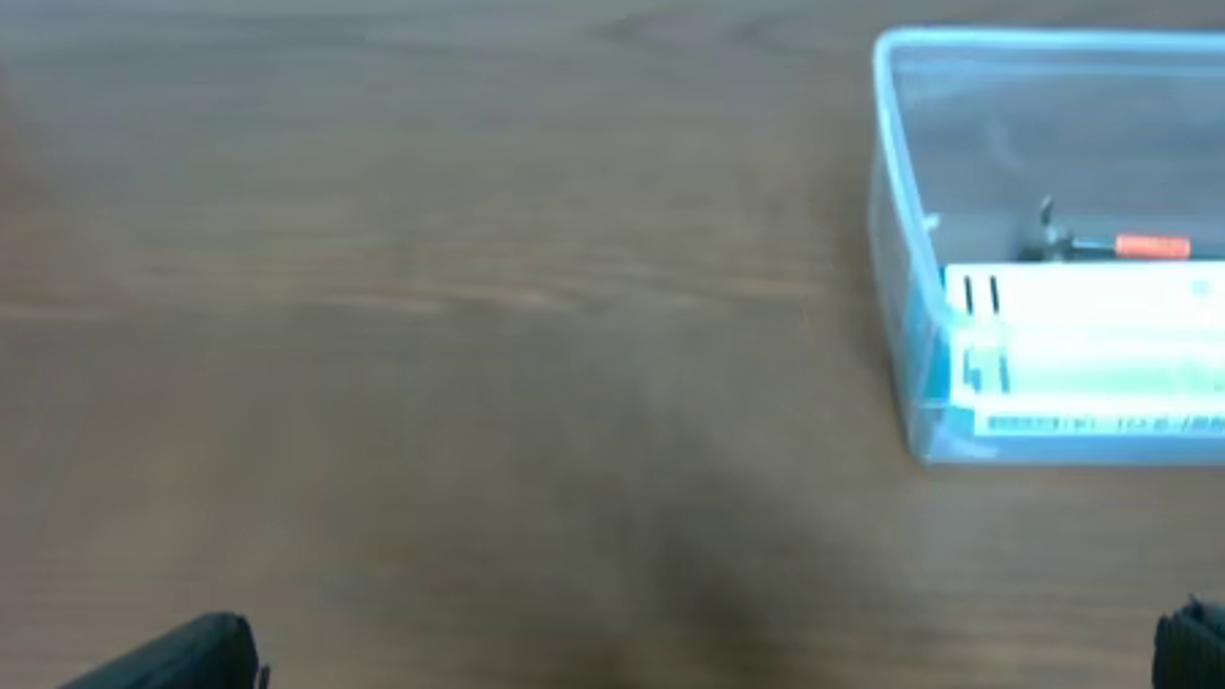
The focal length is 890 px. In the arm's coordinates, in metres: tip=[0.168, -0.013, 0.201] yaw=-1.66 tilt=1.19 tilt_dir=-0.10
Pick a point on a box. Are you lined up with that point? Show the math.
Box: pixel (1193, 134)
Spot straight below the gripper: below the picture
Offset right in the picture: about 0.242 m
Offset up in the picture: about 0.333 m
Picture right, in the arm's axes = (cos(yaw), sin(yaw)) = (cos(-1.66), sin(-1.66)) = (-0.089, -0.996)
Picture up, in the arm's axes = (-sin(yaw), cos(yaw)) = (0.996, -0.089)
Move = offset right * picture right + offset up * picture up = 0.242 * (-0.089, -0.996) + 0.333 * (0.996, -0.089) = (0.310, -0.271) m
New position = tip + move = (0.168, -0.013) + (0.310, -0.271) = (0.478, -0.284) m
Distance to move = sqrt(0.310^2 + (-0.271)^2) = 0.412 m
Lined up (within 0.02 m)? 0.412 >= 0.02, so no
